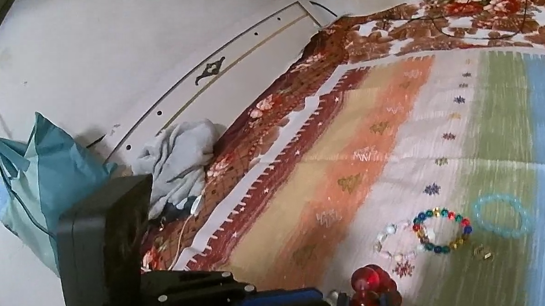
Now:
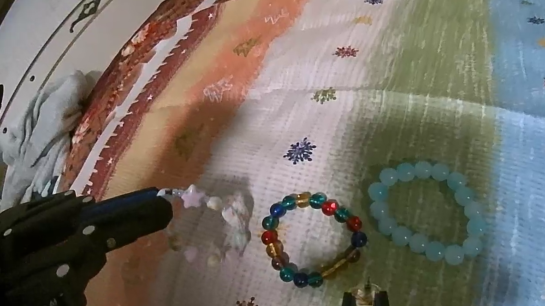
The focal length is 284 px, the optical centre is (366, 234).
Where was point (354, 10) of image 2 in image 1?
[449, 108]
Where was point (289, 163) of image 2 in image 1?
[426, 195]
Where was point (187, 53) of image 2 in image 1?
[324, 125]
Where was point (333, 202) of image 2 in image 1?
[453, 213]
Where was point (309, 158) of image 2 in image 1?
[438, 192]
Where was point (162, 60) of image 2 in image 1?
[299, 127]
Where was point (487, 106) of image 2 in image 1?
[529, 163]
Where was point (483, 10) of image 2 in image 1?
[526, 104]
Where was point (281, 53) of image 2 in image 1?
[407, 135]
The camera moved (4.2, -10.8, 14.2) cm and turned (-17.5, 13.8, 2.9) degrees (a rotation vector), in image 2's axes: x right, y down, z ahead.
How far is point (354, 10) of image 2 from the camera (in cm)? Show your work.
In image 1: (449, 108)
Lens distortion: too large to triangulate
Depth ≈ 24.4 cm
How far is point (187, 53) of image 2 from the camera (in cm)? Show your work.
In image 1: (324, 125)
Lens distortion: too large to triangulate
Depth ≈ 29.2 cm
